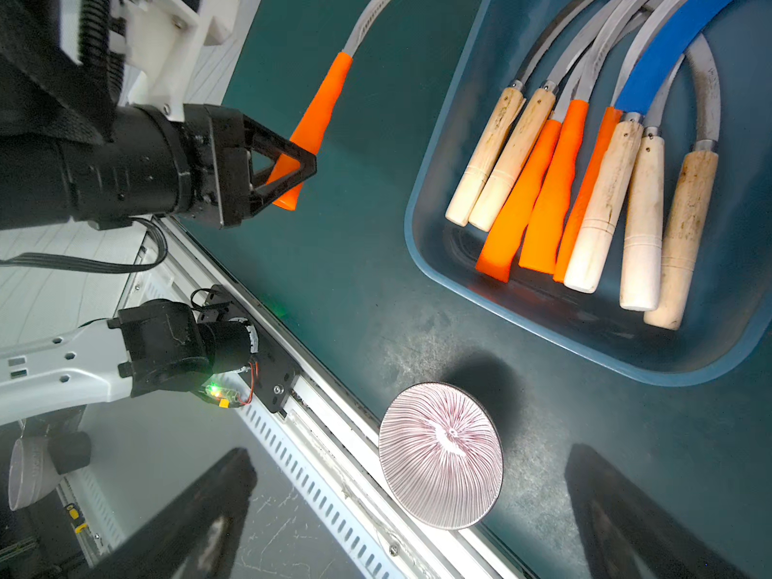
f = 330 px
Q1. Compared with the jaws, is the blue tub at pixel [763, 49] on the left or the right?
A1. Right.

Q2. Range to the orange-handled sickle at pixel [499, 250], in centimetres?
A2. 30.0 cm.

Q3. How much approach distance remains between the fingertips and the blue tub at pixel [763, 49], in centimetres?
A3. 23.7 cm.

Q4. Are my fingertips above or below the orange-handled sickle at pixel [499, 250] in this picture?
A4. Below.

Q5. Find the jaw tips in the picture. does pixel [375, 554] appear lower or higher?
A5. Lower.

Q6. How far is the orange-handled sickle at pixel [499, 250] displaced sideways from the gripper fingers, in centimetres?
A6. 9.0 cm to the right.

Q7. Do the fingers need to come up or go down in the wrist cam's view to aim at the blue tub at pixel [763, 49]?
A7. Up.

